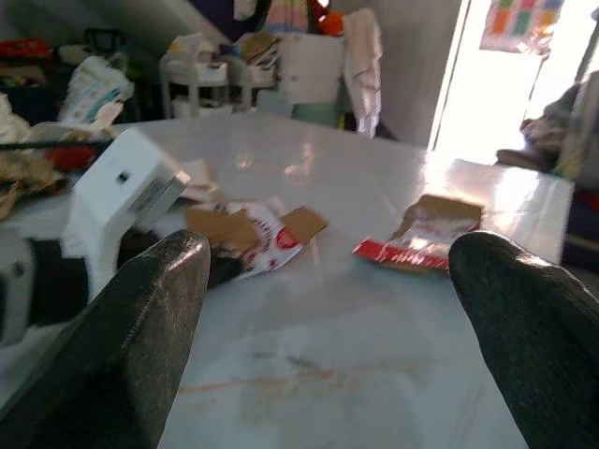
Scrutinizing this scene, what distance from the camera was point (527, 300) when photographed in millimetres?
72

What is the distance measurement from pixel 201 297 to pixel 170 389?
26mm

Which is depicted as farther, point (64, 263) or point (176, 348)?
point (64, 263)

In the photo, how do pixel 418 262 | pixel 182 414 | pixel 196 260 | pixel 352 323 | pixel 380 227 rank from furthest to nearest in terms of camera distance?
pixel 380 227, pixel 418 262, pixel 352 323, pixel 182 414, pixel 196 260

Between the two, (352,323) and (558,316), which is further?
(352,323)

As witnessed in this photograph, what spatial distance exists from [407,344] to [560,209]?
43.0 centimetres

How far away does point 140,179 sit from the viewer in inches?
7.51

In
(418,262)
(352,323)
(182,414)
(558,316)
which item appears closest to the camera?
(558,316)

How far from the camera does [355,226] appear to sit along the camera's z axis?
421 mm

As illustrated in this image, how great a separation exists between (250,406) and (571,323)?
17.8 centimetres

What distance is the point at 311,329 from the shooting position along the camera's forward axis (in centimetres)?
26.2

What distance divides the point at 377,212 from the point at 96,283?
0.337 metres

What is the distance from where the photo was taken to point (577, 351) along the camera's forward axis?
0.207 feet

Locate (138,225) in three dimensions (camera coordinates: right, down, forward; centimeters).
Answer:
(-8.9, 0.3, 20.3)

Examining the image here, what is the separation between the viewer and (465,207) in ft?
1.446

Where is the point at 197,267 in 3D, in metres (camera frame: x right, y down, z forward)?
(-0.025, 0.011, 0.091)

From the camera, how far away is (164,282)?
0.072 metres

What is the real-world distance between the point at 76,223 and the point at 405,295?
0.797 feet

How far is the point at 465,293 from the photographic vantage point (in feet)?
0.310

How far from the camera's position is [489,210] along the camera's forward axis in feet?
1.674

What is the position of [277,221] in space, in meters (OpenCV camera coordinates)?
(-0.024, 0.000, 0.370)

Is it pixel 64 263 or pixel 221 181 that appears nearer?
pixel 64 263

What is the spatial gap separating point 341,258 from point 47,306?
23.3cm
